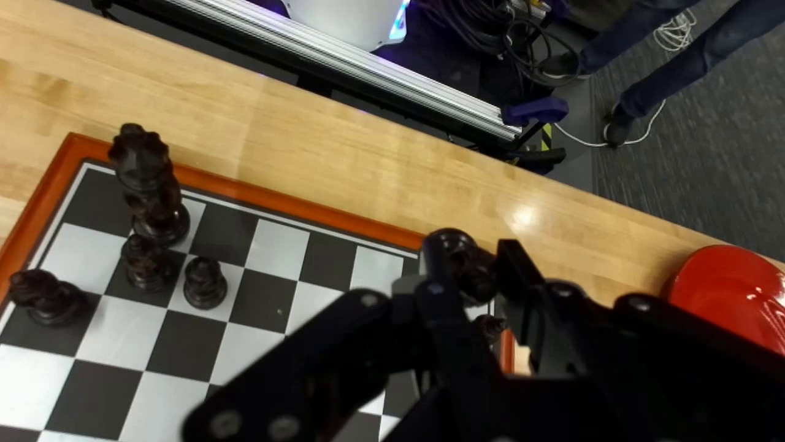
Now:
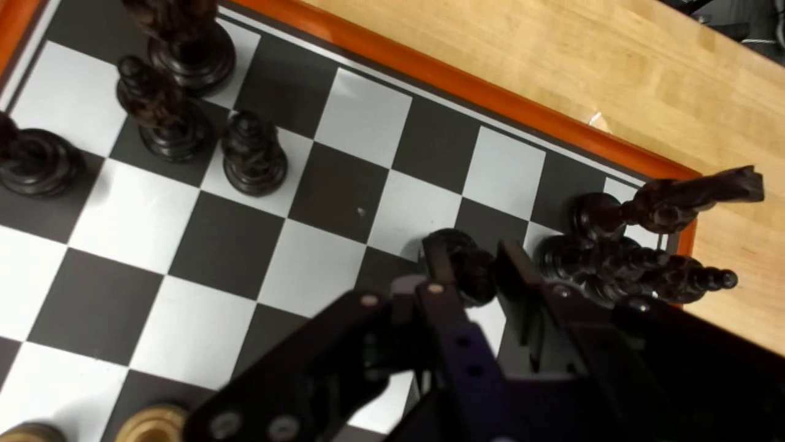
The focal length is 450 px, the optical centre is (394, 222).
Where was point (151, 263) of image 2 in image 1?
[133, 364]
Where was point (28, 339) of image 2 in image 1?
[45, 428]
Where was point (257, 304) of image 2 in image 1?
[210, 385]
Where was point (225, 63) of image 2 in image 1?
[184, 225]
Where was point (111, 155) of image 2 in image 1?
[106, 292]
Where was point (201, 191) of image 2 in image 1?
[168, 310]
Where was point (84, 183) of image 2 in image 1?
[87, 314]
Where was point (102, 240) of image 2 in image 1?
[100, 351]
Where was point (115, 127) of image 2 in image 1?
[109, 274]
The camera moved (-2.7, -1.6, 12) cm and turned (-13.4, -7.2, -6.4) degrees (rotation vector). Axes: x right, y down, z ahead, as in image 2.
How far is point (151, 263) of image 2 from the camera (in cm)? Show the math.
Same point in image 1: (133, 364)
Lens distortion: small
Without the rotation = (133, 364) rotated by (13.4, 7.2, 6.4) degrees = (204, 226)
Parallax in x = 204 - 151 = 53 px
Pixels from centre = 204 - 394 = -190 px
Depth = (focal length * move right - pixels from centre * move ahead) / parallax = (450 * (-2.7) - (-190) * 12) / 53 = (-1215 - (-2280)) / 53 = 1065 / 53 = 20.1 cm
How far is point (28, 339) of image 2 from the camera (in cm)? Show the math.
Same point in image 1: (45, 428)
Lens distortion: small
Without the rotation = (45, 428) rotated by (13.4, 7.2, 6.4) degrees = (133, 269)
Parallax in x = 133 - 28 = 105 px
Pixels from centre = 133 - 394 = -261 px
Depth = (focal length * move right - pixels from centre * move ahead) / parallax = (450 * (-2.7) - (-261) * 12) / 105 = (-1215 - (-3132)) / 105 = 1917 / 105 = 18.3 cm
